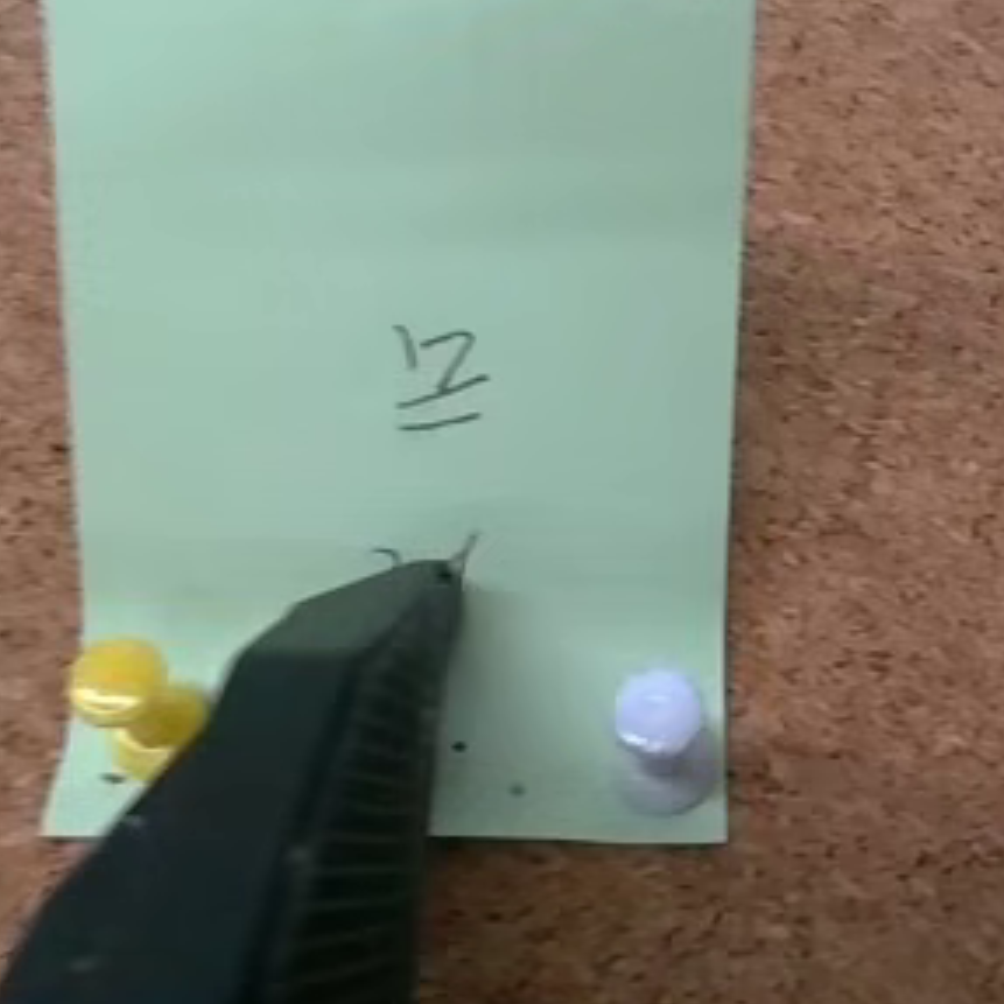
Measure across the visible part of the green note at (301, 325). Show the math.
Actual size ≈ 5.0 cm
Edges: (64, 317), (735, 341)
Size in the image = √((735 - 64)² + (341 - 317)²) = 671 px
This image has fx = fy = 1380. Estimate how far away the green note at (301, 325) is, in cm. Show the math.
Distance = focal length × actual size / size in the image = 1380 × 5.0 / 671 = 10.3 cm
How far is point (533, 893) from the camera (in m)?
0.100
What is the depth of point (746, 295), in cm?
13.3
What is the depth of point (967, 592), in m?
0.115
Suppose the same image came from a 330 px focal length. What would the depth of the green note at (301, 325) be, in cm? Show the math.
Distance = focal length × actual size / size in the image = 330 × 5.0 / 671 = 2.5 cm
